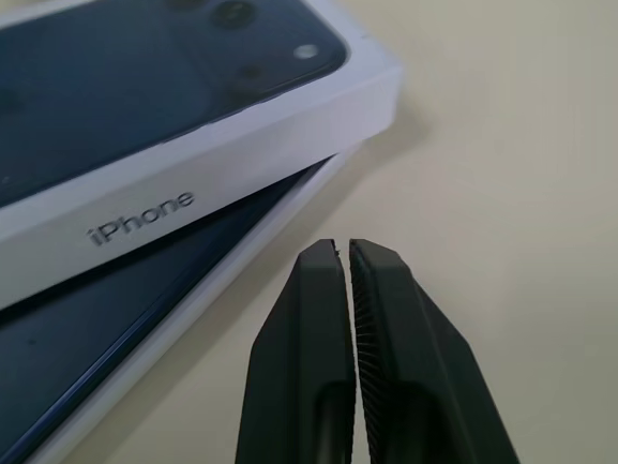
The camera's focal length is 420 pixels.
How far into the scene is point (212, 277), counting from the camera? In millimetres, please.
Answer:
Roughly 116 millimetres.
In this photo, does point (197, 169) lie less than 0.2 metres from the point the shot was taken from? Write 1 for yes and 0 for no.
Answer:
1
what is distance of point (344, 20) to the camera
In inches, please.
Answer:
About 5.3 inches from the camera.
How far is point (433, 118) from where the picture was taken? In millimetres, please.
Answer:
157 millimetres, roughly.
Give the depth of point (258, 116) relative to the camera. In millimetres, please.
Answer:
Depth: 112 millimetres.
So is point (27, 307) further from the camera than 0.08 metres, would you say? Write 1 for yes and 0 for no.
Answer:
1
